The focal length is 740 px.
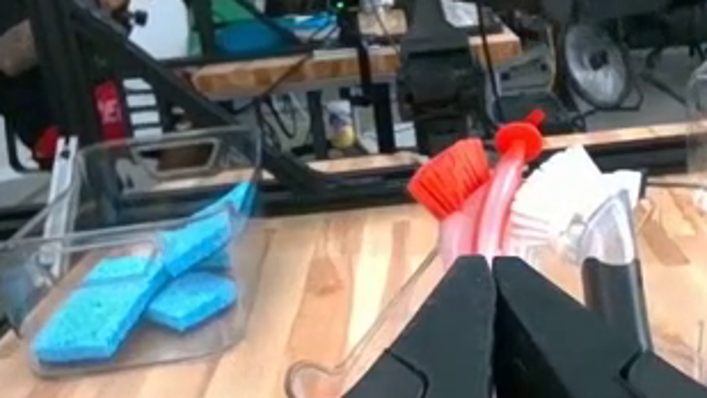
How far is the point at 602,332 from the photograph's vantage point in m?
0.077

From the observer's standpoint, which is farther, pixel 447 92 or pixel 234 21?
pixel 234 21

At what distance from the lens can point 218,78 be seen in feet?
5.954

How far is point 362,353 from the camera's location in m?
0.504

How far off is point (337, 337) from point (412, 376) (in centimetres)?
46.8

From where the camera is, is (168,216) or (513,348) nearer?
(513,348)

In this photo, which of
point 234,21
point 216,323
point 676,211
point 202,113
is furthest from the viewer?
point 234,21

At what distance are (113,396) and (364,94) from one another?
132.8 centimetres

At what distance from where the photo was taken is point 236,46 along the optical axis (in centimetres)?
199.8

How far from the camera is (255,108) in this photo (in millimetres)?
1818

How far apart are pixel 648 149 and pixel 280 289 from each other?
16.67 inches

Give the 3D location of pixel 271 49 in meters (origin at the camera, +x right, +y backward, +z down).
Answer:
(-0.205, -1.935, -0.386)

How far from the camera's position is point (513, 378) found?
0.087 m

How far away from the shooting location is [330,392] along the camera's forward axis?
470mm

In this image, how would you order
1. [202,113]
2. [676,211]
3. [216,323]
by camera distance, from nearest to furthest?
[216,323] → [676,211] → [202,113]

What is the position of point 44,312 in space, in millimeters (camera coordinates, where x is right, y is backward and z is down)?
(-219, -562, 81)

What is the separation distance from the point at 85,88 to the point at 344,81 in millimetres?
1046

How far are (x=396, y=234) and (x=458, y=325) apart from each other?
0.614m

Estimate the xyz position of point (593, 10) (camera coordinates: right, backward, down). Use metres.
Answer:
(0.175, -0.521, -0.137)

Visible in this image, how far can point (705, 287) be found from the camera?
1.692ft

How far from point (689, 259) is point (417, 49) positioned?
0.316 m

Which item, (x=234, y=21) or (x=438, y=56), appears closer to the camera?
(x=438, y=56)

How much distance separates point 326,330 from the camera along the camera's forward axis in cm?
54.4
